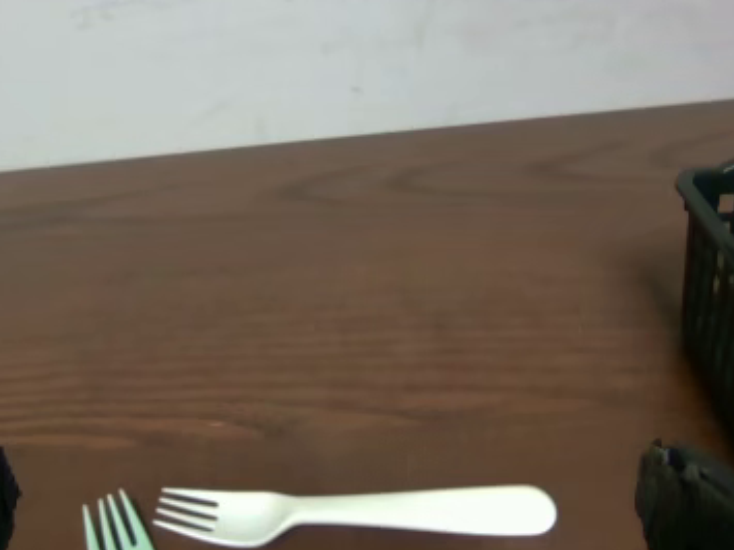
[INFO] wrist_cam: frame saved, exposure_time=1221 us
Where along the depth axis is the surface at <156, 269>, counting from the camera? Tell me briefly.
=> Its depth is about 18 in.
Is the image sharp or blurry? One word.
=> Blurry
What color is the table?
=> The table is brown.
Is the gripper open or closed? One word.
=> Open
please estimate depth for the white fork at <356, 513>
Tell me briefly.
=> 11 in from the camera.
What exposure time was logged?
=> 1221 us
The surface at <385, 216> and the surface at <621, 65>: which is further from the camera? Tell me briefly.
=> The surface at <621, 65> sits farther back.
